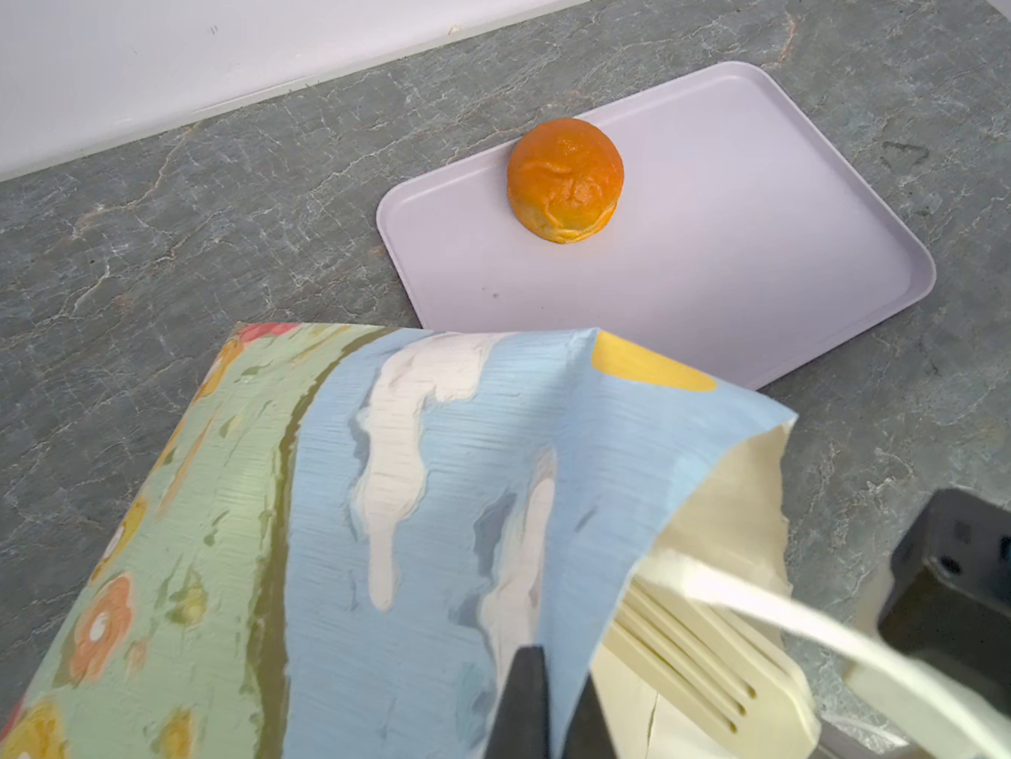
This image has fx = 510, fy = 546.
(1) To end up at the lilac tray located at (751, 256), should the round bun be nudged left or right?
Solution: right
(2) Is the round bun too wide to fit between the fingers when they open to 0.06 m? Reply YES or NO.
Solution: YES
